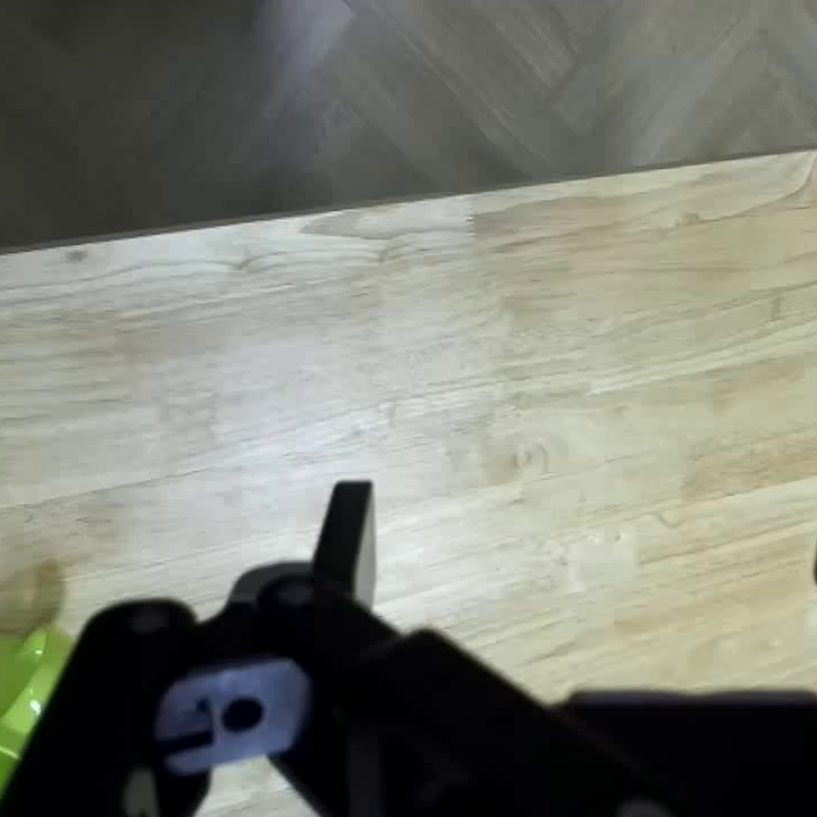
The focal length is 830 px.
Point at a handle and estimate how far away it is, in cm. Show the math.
Position in the image: (45, 648)
Edges: (9, 729), (55, 628)
Apparent span = √((55 - 9)² + (729 - 628)²) = 111 px
Actual span ≈ 6.2 cm
Distance from the camera = focal length × actual span / apparent span = 830 × 6.2 / 111 = 46.4 cm
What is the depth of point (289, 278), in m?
0.47
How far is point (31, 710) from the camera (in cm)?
43.2
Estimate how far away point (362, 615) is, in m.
0.11
